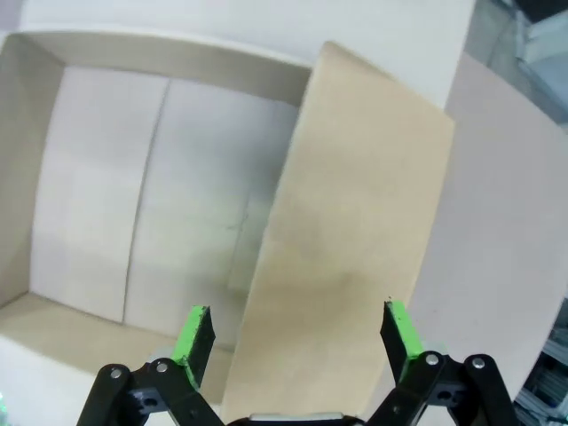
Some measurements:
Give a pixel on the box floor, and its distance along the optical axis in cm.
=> (159, 177), 27.7 cm
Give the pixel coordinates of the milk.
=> not found
